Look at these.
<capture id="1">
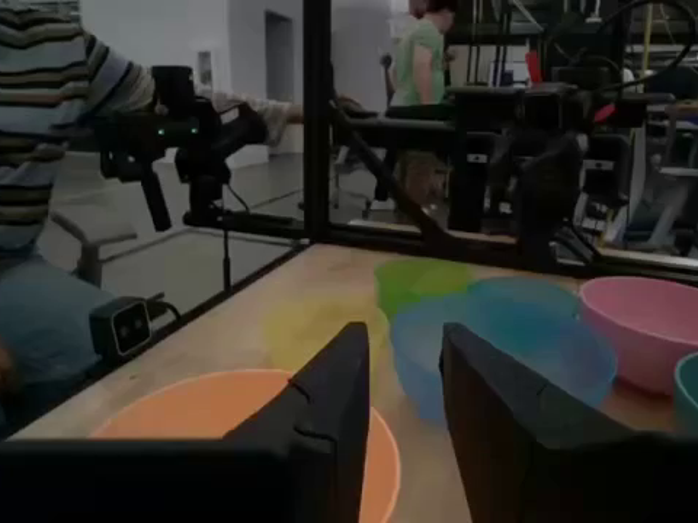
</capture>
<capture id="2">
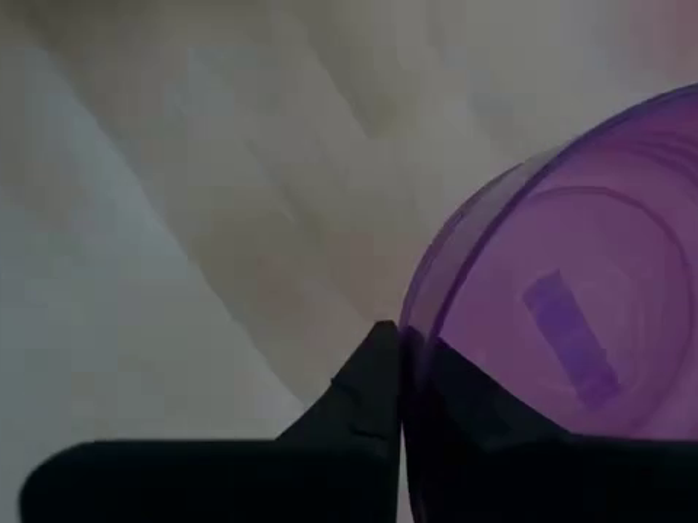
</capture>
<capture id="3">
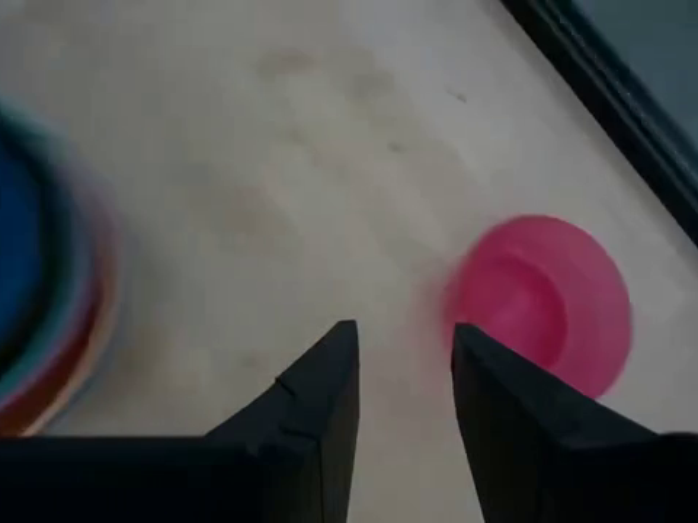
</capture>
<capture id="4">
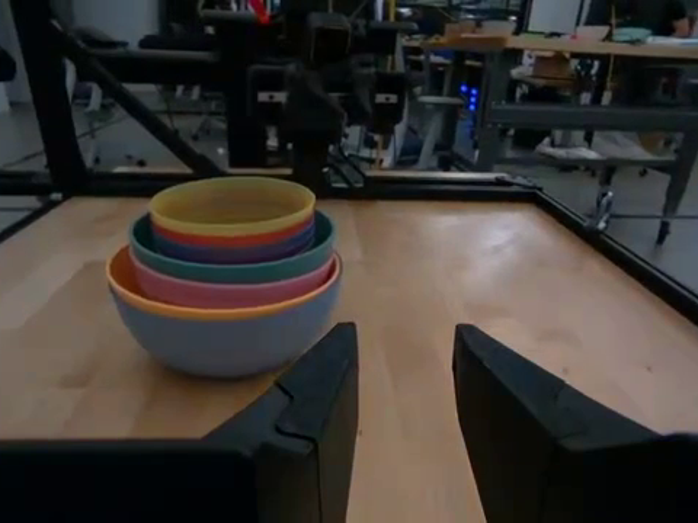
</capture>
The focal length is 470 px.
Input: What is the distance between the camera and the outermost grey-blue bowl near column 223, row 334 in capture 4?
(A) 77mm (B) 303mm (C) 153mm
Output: B
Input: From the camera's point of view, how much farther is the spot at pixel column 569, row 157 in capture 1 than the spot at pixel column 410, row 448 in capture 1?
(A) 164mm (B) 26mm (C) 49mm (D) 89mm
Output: A
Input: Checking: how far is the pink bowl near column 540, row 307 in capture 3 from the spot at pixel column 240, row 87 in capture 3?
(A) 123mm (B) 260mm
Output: B
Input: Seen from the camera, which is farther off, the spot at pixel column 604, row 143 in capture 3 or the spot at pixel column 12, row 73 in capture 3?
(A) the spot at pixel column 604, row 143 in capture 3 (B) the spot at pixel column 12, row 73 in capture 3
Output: A
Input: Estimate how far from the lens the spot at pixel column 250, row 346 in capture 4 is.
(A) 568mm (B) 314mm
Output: B
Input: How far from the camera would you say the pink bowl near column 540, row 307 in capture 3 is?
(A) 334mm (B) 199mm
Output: A
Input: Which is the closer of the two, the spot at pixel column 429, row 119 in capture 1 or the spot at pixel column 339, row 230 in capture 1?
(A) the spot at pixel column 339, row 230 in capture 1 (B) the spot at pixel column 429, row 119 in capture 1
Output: A
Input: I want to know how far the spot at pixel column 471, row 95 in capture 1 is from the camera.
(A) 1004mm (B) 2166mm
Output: A
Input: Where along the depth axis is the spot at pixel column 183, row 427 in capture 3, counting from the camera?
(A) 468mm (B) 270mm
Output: B
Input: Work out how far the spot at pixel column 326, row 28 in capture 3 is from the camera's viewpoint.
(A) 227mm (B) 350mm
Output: B
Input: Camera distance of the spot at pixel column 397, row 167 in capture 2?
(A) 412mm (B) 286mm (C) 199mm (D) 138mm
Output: C
